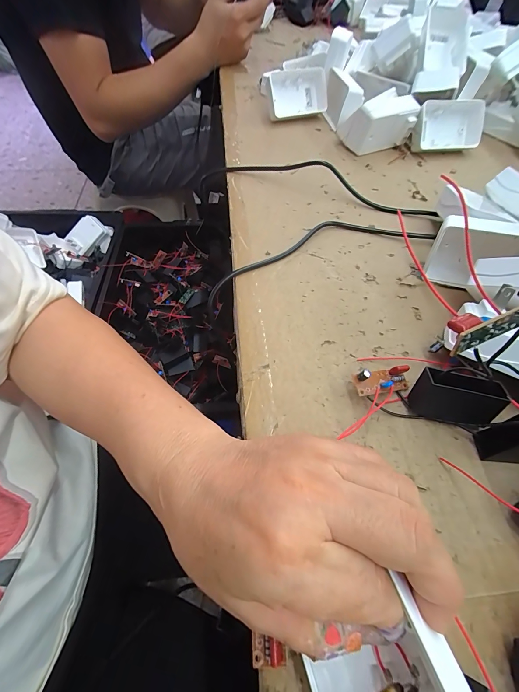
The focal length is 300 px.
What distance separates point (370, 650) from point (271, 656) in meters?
0.04

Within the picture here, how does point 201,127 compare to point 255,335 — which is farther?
point 201,127

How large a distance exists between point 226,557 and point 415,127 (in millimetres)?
526

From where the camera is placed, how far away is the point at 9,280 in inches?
7.82

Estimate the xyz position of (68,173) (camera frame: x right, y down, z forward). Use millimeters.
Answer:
(-1118, -1013, 1769)

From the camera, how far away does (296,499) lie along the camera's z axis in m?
0.11

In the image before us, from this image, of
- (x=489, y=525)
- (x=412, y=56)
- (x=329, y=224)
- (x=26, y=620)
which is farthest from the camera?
(x=412, y=56)

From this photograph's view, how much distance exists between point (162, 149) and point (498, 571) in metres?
0.94

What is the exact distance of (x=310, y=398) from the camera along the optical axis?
0.705ft

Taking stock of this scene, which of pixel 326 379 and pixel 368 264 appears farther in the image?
pixel 368 264

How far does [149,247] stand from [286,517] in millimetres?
770

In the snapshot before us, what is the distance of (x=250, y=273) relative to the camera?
0.28 meters

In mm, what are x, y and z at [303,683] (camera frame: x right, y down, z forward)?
(20, 155, 138)

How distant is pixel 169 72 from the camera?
0.64 m

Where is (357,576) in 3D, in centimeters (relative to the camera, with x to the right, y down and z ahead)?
(3.3, 7.9, 10.3)

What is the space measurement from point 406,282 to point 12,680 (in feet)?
1.40

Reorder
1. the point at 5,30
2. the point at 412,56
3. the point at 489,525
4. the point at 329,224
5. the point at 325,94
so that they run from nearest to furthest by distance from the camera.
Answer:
the point at 489,525, the point at 329,224, the point at 412,56, the point at 325,94, the point at 5,30

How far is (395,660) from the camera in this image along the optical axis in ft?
0.42

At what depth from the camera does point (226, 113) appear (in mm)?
466

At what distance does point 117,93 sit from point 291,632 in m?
0.87

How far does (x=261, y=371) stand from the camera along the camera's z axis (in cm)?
22.5

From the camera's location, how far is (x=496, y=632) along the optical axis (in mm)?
151

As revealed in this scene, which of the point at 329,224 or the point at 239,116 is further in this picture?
the point at 239,116
